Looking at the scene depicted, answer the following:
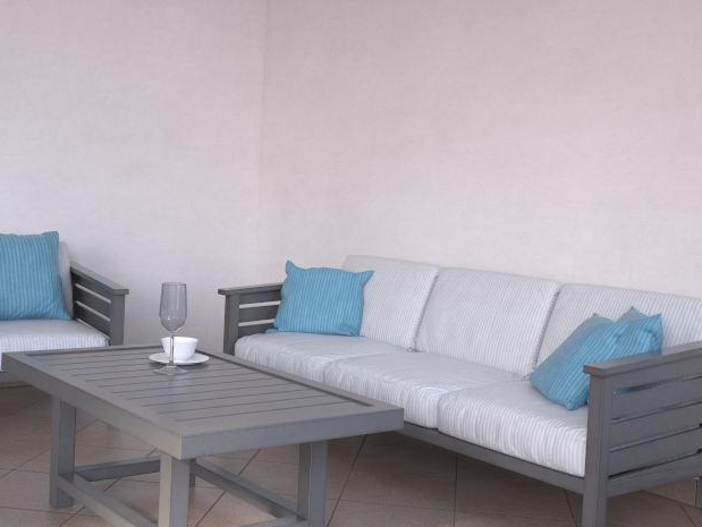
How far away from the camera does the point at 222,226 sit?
18.9ft

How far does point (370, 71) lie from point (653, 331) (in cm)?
238

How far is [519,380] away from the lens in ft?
12.6

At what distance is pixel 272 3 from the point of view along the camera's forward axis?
576 cm

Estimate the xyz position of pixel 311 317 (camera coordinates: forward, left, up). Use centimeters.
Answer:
(458, 18, -25)

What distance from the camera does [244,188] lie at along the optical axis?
229 inches

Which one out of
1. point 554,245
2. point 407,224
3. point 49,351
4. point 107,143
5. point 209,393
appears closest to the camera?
point 209,393

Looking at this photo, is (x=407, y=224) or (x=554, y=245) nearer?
(x=554, y=245)

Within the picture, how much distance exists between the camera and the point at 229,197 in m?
5.76

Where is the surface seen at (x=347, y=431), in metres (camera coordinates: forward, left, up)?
(2.72, 0.01, -0.45)

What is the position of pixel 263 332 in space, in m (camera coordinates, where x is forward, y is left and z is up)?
(4.76, 0.41, -0.33)

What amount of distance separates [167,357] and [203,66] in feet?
8.44

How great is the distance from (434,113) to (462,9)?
49 cm

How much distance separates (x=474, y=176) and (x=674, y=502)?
1.61 metres

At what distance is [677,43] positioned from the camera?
3.69 metres

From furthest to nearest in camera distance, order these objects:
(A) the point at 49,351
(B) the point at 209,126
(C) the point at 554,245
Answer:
1. (B) the point at 209,126
2. (C) the point at 554,245
3. (A) the point at 49,351

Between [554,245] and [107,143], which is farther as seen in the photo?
[107,143]

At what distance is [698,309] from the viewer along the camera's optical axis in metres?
3.42

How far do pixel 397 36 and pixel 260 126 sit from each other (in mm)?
1250

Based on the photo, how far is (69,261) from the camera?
17.1 ft

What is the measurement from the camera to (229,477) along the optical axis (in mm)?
3320

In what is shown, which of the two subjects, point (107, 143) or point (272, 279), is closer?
point (107, 143)

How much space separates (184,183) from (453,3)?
186 centimetres
